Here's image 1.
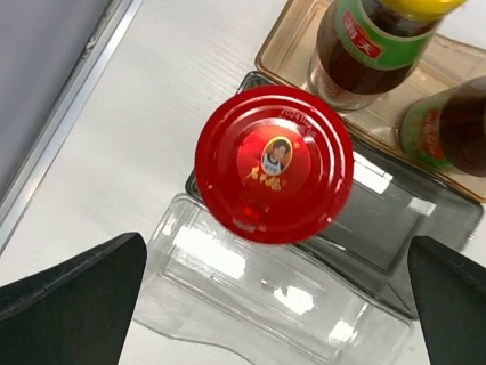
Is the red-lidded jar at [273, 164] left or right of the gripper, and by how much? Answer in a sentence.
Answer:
The arm's lateral step to align the jaws with the red-lidded jar at [273, 164] is 0.1 in to the left.
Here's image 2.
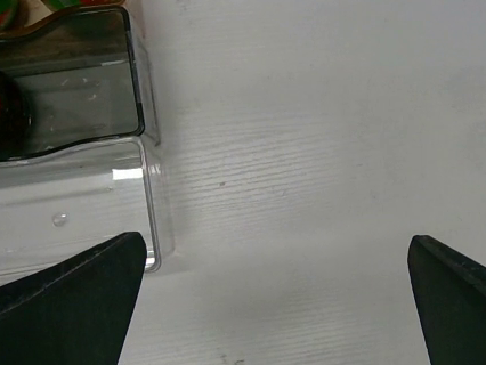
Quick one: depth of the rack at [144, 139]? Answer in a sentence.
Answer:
Judging by eye, the rack at [144, 139] is 10.5 in from the camera.
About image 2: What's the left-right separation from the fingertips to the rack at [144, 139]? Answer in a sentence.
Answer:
The side offset from the fingertips to the rack at [144, 139] works out to 3.3 in to the left.
